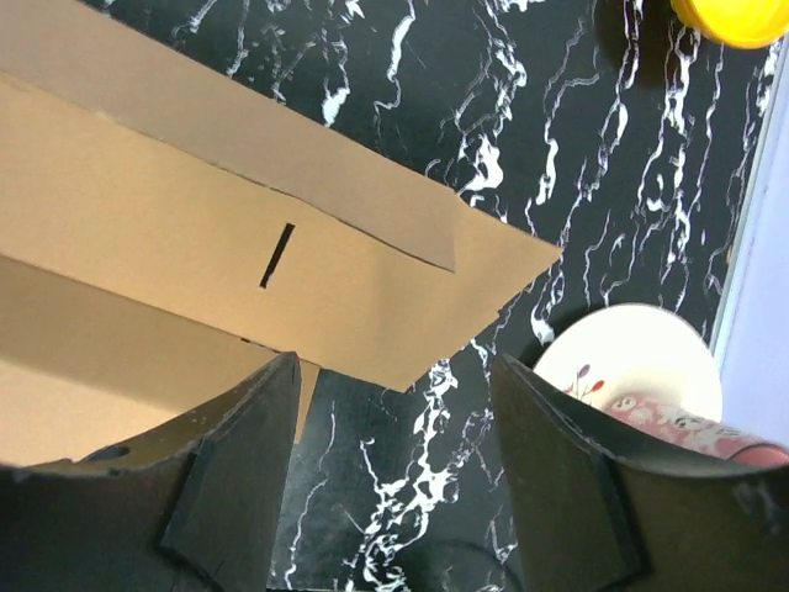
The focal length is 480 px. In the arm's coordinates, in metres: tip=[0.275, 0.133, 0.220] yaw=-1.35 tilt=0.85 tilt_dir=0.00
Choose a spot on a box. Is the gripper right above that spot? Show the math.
Box: at (192, 231)
Spot straight below the gripper: (336, 321)
Offset right in the image: about -0.077 m
Offset up in the image: about 0.051 m
Image right, in the arm's axes = (cos(yaw), sin(yaw)) = (cos(-1.35), sin(-1.35)) = (0.219, -0.976)
Image up, in the arm's axes = (-sin(yaw), cos(yaw)) = (0.976, 0.219)
Move = offset right * image right + offset up * image up = -0.077 * (0.219, -0.976) + 0.051 * (0.976, 0.219) = (0.033, 0.086) m
Target = tip + move = (0.275, 0.133) + (0.033, 0.086) = (0.308, 0.219) m
Distance to move = sqrt(0.033^2 + 0.086^2) = 0.092 m
Lined up (within 0.02 m)? 0.092 >= 0.02, so no
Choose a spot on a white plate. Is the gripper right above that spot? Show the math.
White plate: at (623, 350)
Spot straight below the gripper: (336, 321)
Offset right in the image: about 0.250 m
Offset up in the image: about -0.037 m
Image right, in the arm's axes = (cos(yaw), sin(yaw)) = (cos(-1.35), sin(-1.35)) = (0.219, -0.976)
Image up, in the arm's axes = (-sin(yaw), cos(yaw)) = (0.976, 0.219)
Move = offset right * image right + offset up * image up = 0.250 * (0.219, -0.976) + (-0.037) * (0.976, 0.219) = (0.019, -0.252) m
Target = tip + move = (0.275, 0.133) + (0.019, -0.252) = (0.294, -0.119) m
Distance to move = sqrt(0.019^2 + (-0.252)^2) = 0.253 m
Lined up (within 0.02 m)? 0.253 >= 0.02, so no
